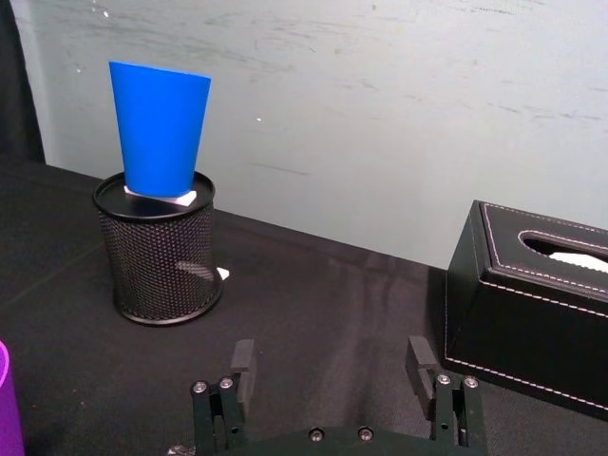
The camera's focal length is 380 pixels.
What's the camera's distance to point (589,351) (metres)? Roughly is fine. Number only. 0.24
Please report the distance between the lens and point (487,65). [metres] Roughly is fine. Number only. 0.57
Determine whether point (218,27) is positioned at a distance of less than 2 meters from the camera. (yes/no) Yes
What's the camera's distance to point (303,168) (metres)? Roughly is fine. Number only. 0.73
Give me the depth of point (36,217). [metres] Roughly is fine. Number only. 0.40
